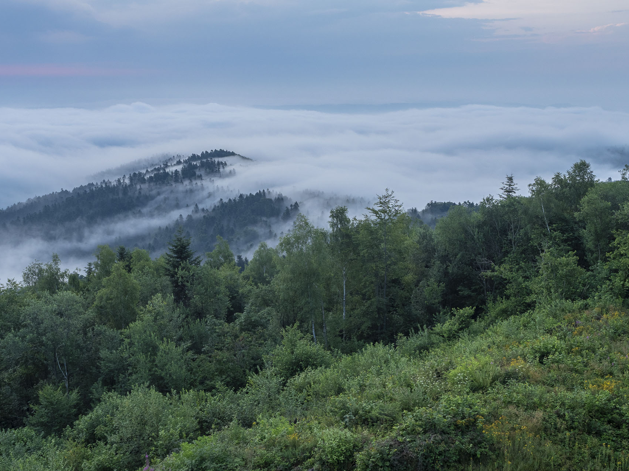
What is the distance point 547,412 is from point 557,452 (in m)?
1.43

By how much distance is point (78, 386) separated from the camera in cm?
2942

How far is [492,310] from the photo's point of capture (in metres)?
30.0

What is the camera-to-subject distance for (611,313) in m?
18.9

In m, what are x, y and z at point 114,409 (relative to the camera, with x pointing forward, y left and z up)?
(19.72, 10.80, -9.41)

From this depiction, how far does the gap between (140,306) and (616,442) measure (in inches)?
1578

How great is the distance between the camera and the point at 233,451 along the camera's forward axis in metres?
10.8

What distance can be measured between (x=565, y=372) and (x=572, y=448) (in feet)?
14.8

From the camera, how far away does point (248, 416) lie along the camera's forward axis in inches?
606

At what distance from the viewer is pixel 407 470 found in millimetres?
8784

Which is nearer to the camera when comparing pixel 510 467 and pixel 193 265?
pixel 510 467

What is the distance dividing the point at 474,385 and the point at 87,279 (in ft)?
194

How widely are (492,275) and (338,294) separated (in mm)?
14776

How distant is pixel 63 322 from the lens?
29.1 m

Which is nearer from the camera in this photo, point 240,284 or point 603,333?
point 603,333

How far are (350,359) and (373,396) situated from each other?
8002 millimetres

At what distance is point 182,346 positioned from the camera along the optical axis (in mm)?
27618

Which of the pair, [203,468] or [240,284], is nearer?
[203,468]

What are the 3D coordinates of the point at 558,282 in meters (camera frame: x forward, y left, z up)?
(24.94, -16.72, -3.21)

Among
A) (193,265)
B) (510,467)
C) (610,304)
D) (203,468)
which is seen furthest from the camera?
(193,265)

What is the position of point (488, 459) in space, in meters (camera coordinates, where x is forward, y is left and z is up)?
(8.77, -4.18, -5.42)

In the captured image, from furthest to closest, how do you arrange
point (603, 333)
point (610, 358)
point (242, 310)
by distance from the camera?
1. point (242, 310)
2. point (603, 333)
3. point (610, 358)

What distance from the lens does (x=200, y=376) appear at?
87.5 ft
